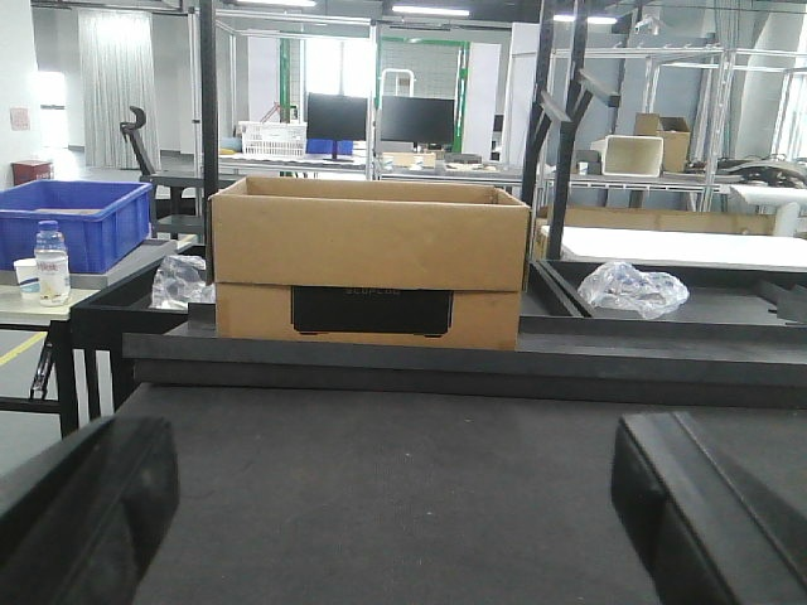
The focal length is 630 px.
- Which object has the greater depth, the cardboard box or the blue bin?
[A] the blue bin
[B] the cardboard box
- A
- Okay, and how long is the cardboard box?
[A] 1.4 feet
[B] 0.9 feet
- A
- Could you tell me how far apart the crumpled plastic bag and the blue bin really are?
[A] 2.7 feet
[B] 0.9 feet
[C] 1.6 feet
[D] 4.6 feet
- D
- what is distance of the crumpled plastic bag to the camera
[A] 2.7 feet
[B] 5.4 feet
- B
